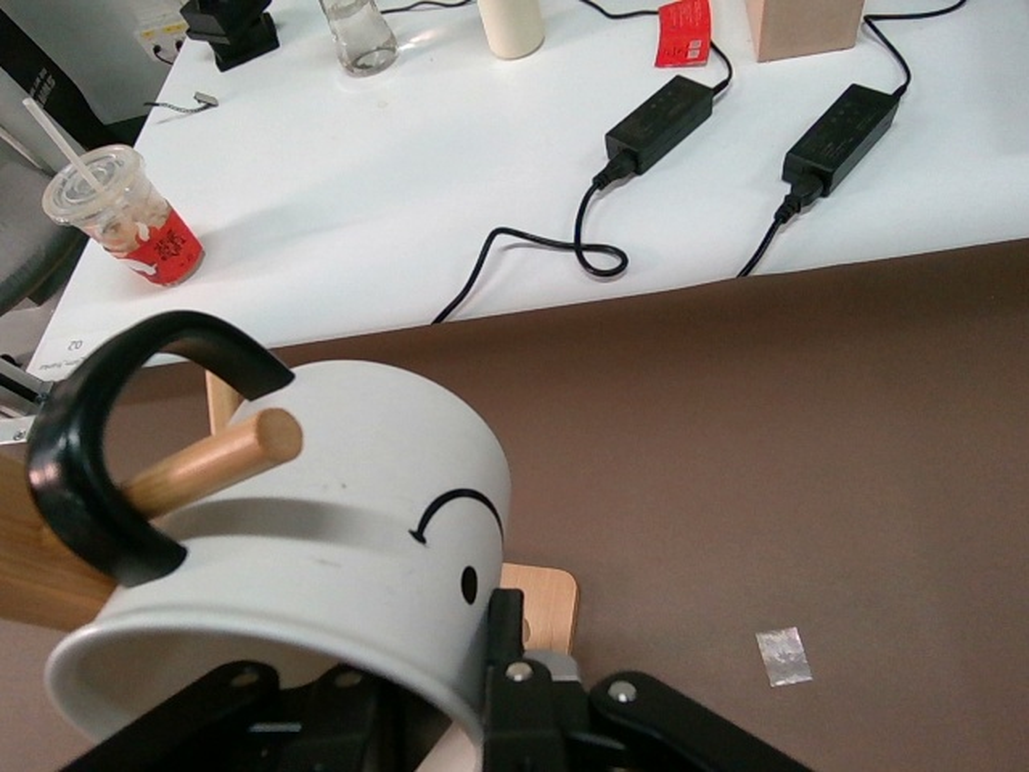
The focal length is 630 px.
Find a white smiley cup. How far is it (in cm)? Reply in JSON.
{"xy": [356, 555], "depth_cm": 12.2}
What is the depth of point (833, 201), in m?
0.535
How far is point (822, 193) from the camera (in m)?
0.536
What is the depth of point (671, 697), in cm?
10.9
